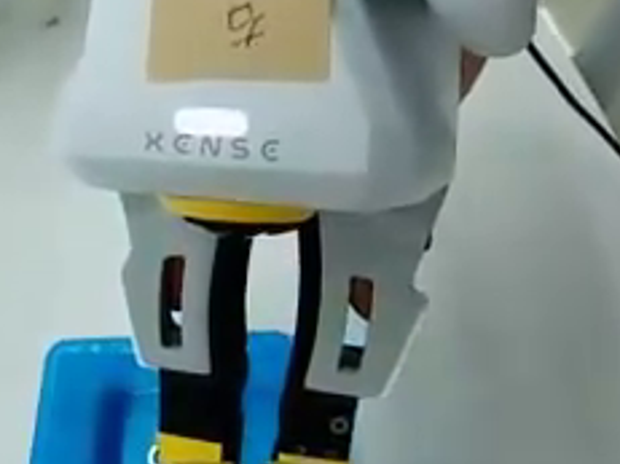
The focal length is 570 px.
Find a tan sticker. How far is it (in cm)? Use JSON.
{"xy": [240, 25], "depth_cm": 7.4}
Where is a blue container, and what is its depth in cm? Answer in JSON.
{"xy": [95, 427], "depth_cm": 27.9}
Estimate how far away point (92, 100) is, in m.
0.078
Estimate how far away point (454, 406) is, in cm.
26.0
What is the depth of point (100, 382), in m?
0.287
